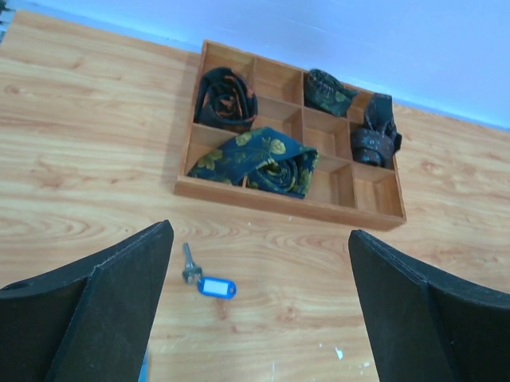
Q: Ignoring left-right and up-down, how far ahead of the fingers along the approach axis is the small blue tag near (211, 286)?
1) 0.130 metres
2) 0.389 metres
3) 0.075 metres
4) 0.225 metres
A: 3
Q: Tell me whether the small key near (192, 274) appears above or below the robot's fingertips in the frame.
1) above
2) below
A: 2
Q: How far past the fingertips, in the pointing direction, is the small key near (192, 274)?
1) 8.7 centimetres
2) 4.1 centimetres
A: 1
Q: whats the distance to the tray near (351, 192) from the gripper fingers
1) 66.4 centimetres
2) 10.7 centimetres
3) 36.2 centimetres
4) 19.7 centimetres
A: 3
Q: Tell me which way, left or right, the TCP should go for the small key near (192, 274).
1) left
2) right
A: 1
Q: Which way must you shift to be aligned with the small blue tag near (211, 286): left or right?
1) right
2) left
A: 2
